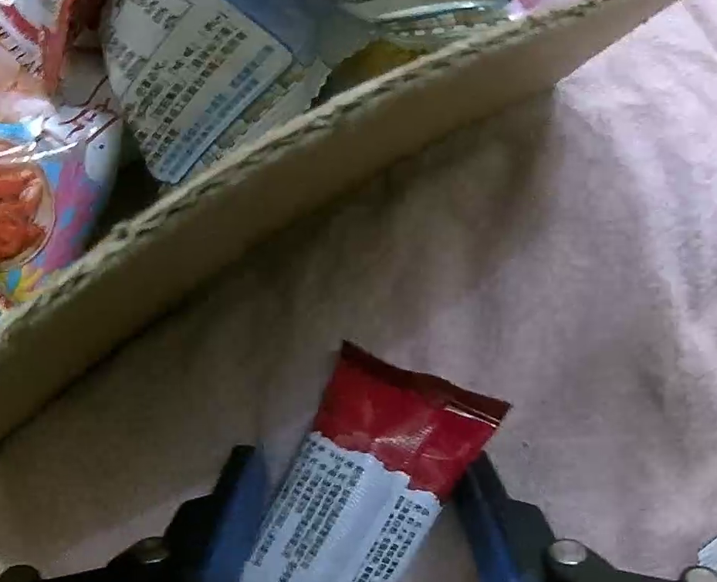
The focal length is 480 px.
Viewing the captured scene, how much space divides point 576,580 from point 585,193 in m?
0.097

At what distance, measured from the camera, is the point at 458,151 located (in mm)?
123

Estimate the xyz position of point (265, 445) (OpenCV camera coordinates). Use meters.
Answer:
(-0.021, 0.034, 0.100)

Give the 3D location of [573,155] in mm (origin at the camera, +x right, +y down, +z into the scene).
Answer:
(61, -40, 122)

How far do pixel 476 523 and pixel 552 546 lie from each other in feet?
0.058

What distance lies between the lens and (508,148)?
0.124 metres

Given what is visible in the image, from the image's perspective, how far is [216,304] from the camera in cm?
11.1

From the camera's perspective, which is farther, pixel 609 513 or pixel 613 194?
pixel 613 194

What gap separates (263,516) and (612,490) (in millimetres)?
80

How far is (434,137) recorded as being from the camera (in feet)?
0.382

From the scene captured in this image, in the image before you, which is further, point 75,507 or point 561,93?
point 561,93

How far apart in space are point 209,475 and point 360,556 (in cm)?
3.8

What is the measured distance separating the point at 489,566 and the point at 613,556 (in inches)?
1.48

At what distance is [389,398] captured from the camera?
9.5 centimetres

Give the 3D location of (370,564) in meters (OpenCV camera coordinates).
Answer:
(0.002, 0.055, 0.085)

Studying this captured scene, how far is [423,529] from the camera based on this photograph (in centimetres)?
8.7

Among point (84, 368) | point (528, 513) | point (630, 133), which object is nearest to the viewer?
point (528, 513)

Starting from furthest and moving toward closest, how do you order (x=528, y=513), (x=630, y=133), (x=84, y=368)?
(x=630, y=133) > (x=84, y=368) > (x=528, y=513)

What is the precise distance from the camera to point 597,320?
106mm

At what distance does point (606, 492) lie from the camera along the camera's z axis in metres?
0.092

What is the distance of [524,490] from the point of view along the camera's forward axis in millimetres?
94

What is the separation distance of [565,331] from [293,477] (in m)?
0.071

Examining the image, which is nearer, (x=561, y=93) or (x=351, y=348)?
(x=351, y=348)
